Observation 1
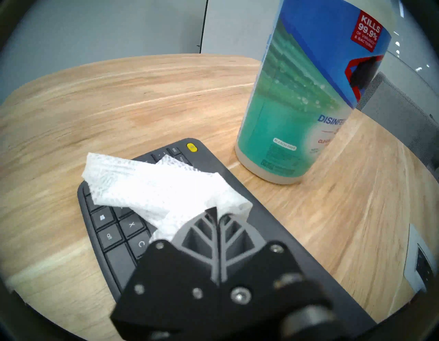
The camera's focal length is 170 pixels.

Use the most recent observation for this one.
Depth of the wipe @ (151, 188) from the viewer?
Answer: 0.134 metres
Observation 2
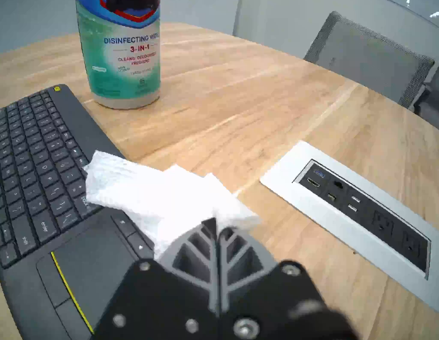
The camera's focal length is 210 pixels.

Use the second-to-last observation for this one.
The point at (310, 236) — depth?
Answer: 0.163 metres
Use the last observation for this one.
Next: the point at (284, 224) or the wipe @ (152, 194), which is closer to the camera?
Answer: the wipe @ (152, 194)
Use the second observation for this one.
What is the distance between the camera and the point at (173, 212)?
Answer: 0.144 metres
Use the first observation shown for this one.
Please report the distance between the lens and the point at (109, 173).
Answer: 0.130 metres
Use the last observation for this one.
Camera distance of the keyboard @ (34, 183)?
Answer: 0.166 metres
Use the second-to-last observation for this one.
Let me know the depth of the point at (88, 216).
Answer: 0.122 metres
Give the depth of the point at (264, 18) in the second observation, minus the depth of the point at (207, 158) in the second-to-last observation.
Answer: 2.054 metres
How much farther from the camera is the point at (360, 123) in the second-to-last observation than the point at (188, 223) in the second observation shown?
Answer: 0.311 metres
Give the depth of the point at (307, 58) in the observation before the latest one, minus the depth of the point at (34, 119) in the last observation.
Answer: -0.111 metres
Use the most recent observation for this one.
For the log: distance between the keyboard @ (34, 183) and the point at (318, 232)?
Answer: 0.272 metres
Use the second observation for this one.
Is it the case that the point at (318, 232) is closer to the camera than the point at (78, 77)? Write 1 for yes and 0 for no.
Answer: 1
